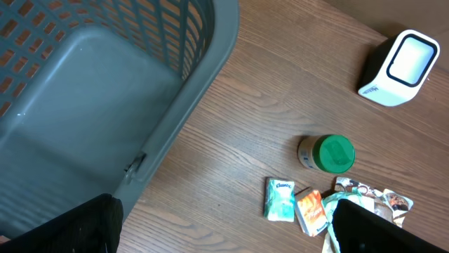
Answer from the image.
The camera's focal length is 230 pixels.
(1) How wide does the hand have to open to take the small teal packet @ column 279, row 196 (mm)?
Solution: roughly 52 millimetres
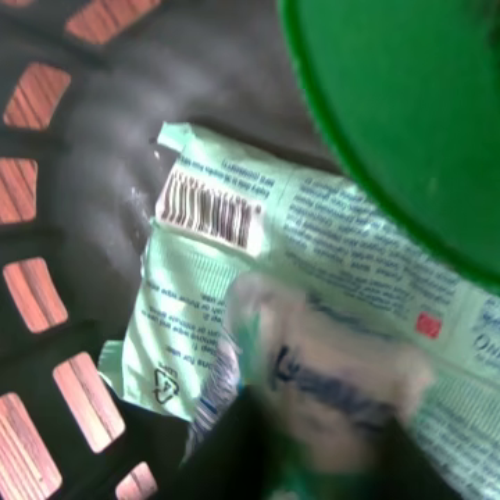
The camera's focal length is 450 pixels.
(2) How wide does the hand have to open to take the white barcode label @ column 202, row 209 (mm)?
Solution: roughly 13 millimetres
